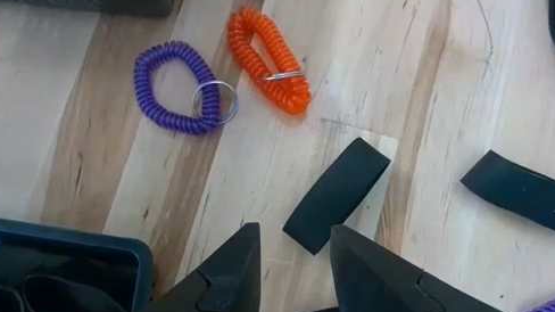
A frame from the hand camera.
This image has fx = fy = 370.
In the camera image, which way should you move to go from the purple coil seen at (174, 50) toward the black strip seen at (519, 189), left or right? right
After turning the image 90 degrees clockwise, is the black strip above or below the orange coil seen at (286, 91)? below
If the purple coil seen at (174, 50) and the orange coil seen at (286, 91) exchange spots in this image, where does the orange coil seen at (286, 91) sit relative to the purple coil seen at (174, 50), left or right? left
